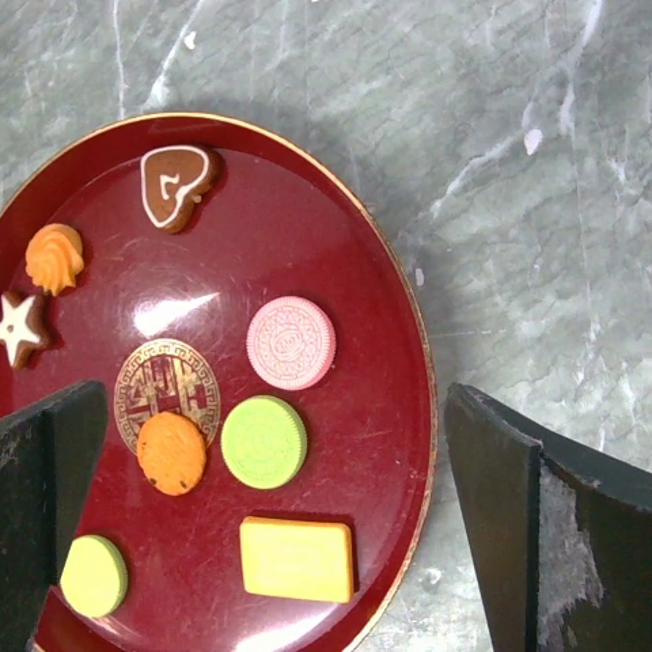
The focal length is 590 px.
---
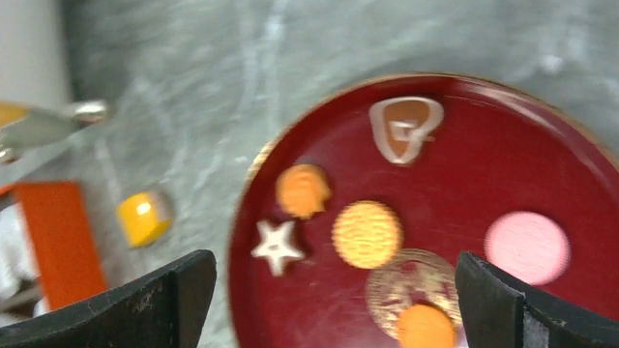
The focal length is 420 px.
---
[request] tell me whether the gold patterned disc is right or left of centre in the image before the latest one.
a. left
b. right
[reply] a
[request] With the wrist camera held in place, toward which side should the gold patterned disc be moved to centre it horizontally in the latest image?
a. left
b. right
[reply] a
